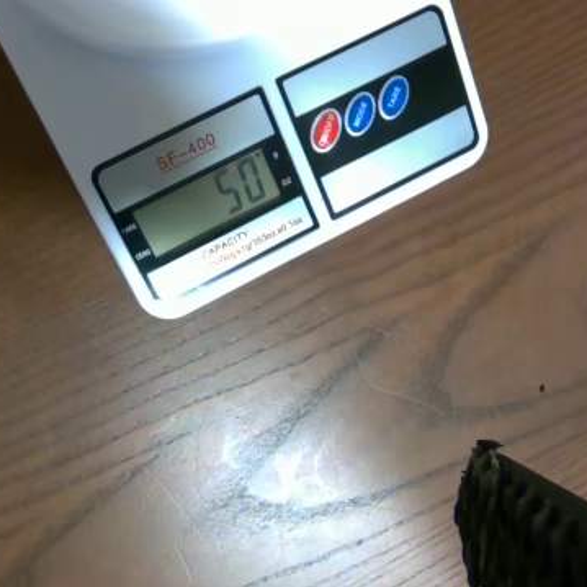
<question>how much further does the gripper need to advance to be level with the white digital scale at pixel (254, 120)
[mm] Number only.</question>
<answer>125</answer>
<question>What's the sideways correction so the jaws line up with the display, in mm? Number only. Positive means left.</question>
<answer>-7</answer>
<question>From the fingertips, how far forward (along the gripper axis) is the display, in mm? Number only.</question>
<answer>118</answer>
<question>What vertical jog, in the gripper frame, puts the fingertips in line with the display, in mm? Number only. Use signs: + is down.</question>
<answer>-22</answer>
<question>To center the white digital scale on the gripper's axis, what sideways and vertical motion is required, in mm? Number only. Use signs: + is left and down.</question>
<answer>[-13, -45]</answer>
